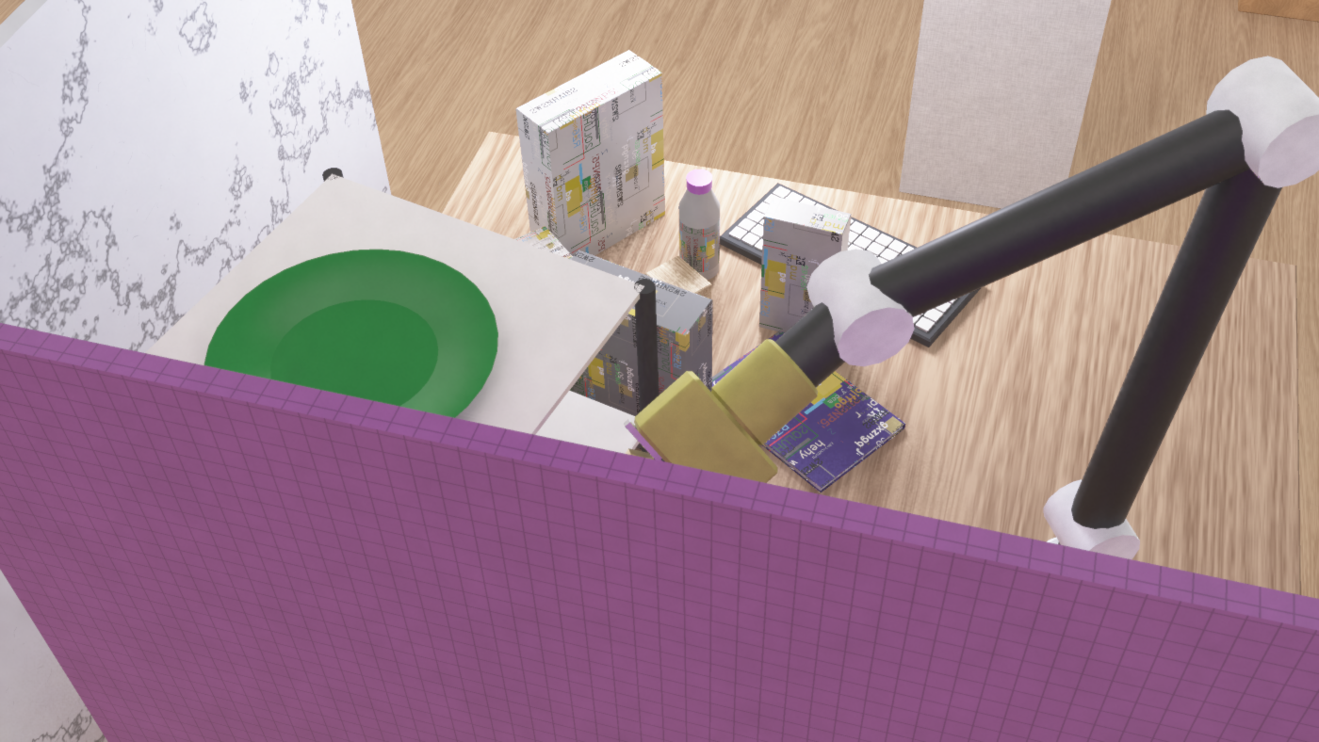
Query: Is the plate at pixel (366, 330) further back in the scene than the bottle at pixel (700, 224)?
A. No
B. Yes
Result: A. No
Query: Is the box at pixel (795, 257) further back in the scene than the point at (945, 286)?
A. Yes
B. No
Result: A. Yes
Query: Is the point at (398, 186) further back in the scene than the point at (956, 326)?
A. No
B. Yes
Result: B. Yes
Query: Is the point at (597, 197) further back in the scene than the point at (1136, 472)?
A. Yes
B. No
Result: A. Yes
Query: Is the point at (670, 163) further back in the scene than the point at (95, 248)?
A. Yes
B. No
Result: A. Yes
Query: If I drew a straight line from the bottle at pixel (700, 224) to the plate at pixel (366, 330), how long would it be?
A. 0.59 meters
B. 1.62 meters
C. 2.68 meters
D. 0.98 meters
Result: A. 0.59 meters
